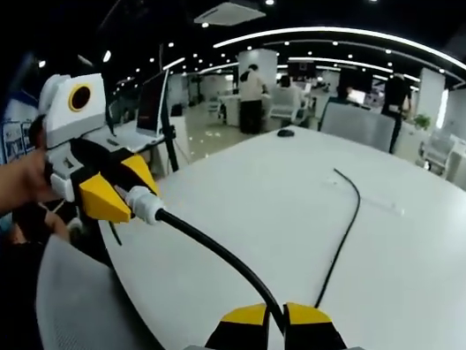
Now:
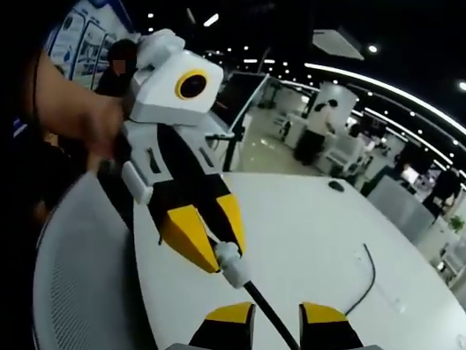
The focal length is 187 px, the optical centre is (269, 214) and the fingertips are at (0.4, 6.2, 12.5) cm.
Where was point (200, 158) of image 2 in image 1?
[106, 144]
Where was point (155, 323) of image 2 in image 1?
[153, 323]
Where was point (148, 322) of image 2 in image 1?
[146, 325]
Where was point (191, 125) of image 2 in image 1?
[95, 128]
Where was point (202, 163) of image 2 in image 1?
[108, 147]
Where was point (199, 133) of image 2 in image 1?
[104, 131]
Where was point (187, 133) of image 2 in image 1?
[94, 136]
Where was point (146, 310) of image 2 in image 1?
[141, 317]
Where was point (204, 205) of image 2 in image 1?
[109, 169]
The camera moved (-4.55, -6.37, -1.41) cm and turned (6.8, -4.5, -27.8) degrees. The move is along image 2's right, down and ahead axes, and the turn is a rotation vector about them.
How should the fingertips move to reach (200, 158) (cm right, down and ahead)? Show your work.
Match in image 1: (106, 144)
Lens distortion: too large to triangulate
Depth ≈ 13.2 cm
Right of the camera ≈ -5.3 cm
Down from the camera ≈ -4.2 cm
Offset = (right, down, depth) - fingertips = (-5.3, -4.2, 13.2) - (0.4, 6.2, 12.5) = (-5.7, -10.4, 0.7) cm
Would closing now pinch that exact spot? no
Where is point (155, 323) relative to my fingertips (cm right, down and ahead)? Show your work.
Match in image 1: (153, 323)
Lens distortion: too large to triangulate
Depth ≈ 22.4 cm
Right of the camera ≈ -18.6 cm
Down from the camera ≈ 17.9 cm
Offset = (right, down, depth) - fingertips = (-18.6, 17.9, 22.4) - (0.4, 6.2, 12.5) = (-19.0, 11.7, 9.9) cm
Would closing now pinch that exact spot? no
